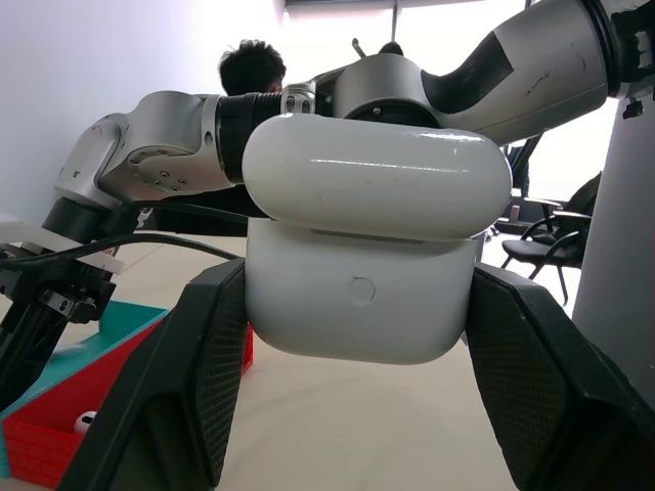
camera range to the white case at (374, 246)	8.5 centimeters
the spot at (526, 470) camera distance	6.8 centimeters
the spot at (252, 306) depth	9.0 centimeters
